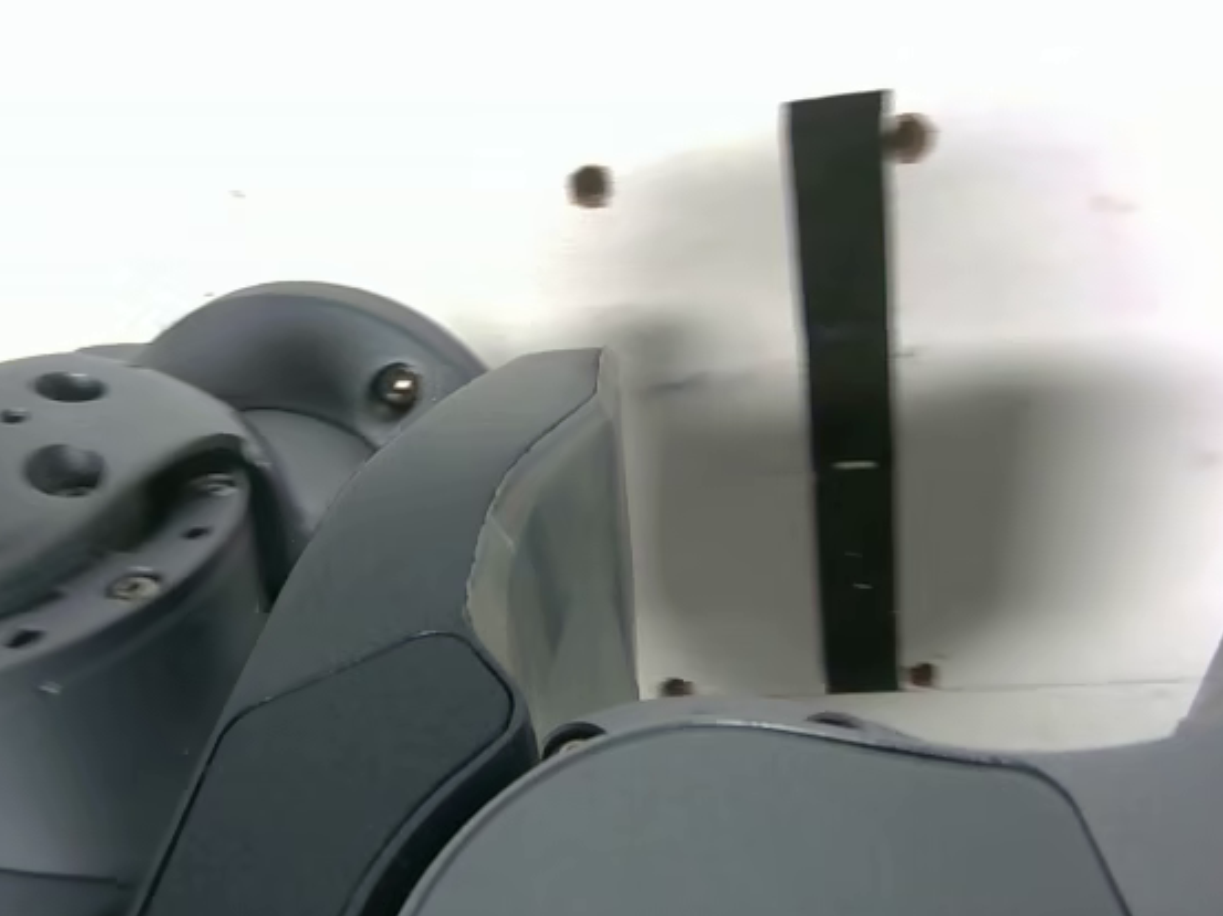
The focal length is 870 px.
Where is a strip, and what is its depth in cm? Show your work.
Location: (848, 394)
Opposite edges: (809, 392), (893, 391)
Apparent span = sqrt((893 - 809)^2 + (392 - 391)^2) = 84 px
Actual span: about 1.9 cm
Distance = focal length * actual span / apparent span = 870 * 1.9 / 84 = 19.7 cm
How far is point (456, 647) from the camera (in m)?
0.073
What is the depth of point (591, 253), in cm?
18.6
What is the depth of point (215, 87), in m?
0.178
